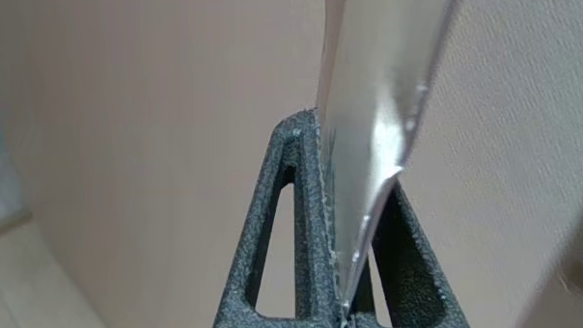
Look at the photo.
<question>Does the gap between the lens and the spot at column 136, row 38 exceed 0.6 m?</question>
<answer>No.</answer>
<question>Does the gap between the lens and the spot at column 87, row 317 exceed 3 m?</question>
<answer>No.</answer>
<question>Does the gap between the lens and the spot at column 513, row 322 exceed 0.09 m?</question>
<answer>Yes.</answer>
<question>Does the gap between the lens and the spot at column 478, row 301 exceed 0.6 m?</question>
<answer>No.</answer>
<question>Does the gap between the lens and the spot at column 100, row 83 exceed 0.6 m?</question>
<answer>No.</answer>
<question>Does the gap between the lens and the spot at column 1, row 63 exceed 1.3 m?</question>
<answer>No.</answer>
